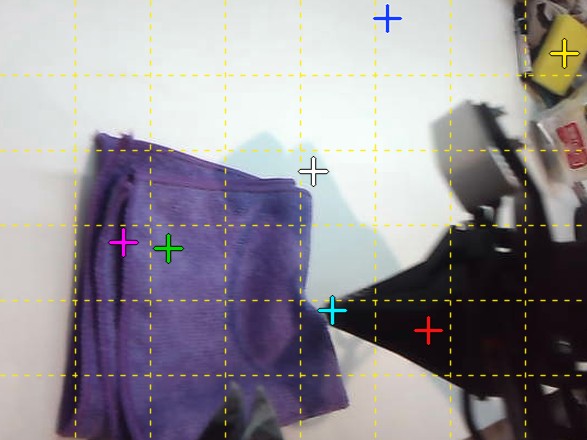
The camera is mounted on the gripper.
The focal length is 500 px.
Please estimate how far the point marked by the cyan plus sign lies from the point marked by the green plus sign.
roughly 9.4 cm

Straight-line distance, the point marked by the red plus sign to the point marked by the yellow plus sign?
Estimated: 70.7 cm.

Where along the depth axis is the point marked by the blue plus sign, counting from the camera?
That's 50.5 cm.

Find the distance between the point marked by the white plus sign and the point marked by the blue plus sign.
It comes to 22.3 cm.

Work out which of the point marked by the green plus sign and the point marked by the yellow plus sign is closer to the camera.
The point marked by the green plus sign is closer to the camera.

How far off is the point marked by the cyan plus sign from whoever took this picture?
It's roughly 27.3 cm from the lens.

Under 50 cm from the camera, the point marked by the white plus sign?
yes

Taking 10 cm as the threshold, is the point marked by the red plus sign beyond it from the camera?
yes

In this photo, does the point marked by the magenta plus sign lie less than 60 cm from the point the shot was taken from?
yes

